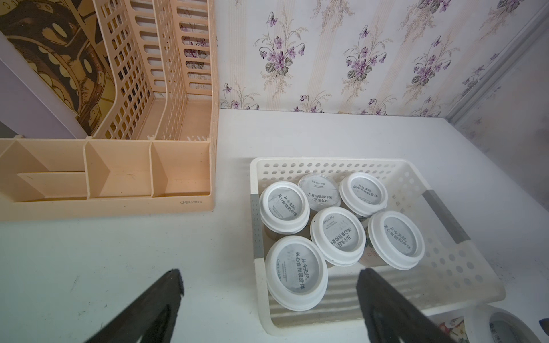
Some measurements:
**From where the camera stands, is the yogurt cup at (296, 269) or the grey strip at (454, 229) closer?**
the yogurt cup

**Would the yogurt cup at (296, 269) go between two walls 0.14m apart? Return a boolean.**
true

